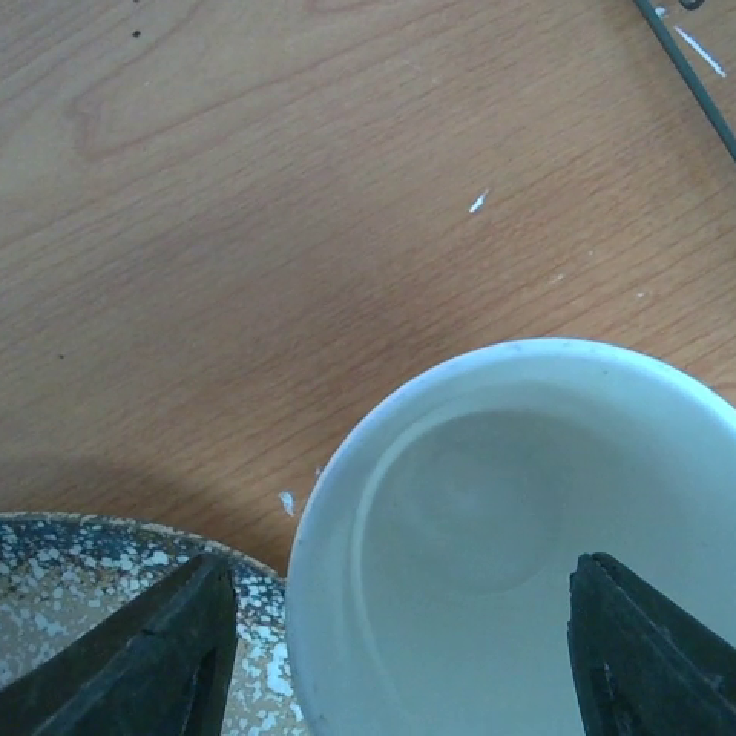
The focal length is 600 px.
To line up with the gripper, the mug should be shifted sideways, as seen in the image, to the left.
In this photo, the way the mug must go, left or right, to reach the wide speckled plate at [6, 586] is left.
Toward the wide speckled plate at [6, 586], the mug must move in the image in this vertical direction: down.
